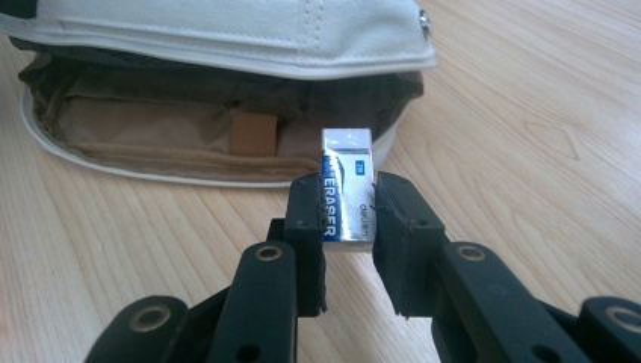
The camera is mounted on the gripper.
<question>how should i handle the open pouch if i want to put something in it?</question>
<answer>hold the top flap up out of the way and lower the item gently through the opening.</answer>
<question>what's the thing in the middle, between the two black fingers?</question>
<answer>an eraser in a wrapper</answer>
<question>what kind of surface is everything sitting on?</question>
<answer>it's a light wood-grain surface, like a tabletop.</answer>
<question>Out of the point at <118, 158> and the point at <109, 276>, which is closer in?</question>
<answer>The point at <109, 276> is nearer the lens.</answer>
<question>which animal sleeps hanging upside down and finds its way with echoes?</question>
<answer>a bat</answer>
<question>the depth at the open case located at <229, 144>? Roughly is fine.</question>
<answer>The open case located at <229, 144> sits about 175 mm away.</answer>
